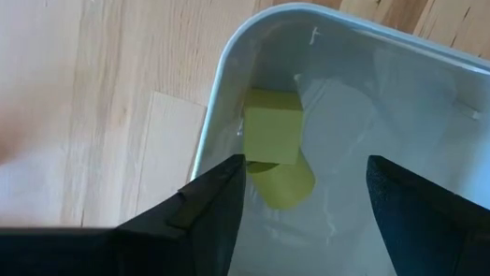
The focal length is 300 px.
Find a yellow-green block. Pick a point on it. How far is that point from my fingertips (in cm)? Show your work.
Where the fingertips would meet: at (312, 170), depth: about 11.0 cm
Yellow-green block: at (273, 109), depth: about 14.5 cm
Forward = object depth - fingertip depth = 14.5 - 11.0 = 3.5 cm
Right of the fingertips: about -1.5 cm
Down from the fingertips: about -2.3 cm
Distance = sqrt(forward^2 + right^2 + down^2) = sqrt(3.5^2 + (-1.5)^2 + (-2.3)^2) = 4.4 cm
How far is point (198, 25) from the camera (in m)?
0.164
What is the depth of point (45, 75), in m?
0.173
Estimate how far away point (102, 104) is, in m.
0.179
